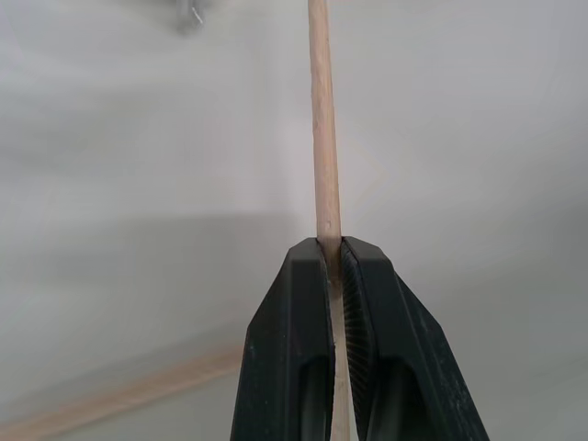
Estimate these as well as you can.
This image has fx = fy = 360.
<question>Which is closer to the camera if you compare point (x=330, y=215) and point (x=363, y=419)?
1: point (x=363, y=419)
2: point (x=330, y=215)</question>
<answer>1</answer>
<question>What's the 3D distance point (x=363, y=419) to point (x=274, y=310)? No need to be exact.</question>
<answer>26 millimetres</answer>
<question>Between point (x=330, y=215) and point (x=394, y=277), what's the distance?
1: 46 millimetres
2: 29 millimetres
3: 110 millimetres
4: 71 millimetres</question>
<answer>2</answer>
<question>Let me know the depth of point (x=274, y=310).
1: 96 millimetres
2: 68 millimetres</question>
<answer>2</answer>
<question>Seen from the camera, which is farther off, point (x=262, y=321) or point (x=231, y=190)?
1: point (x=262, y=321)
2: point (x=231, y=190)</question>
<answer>2</answer>
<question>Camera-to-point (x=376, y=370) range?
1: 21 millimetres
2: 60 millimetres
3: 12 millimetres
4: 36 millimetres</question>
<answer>2</answer>
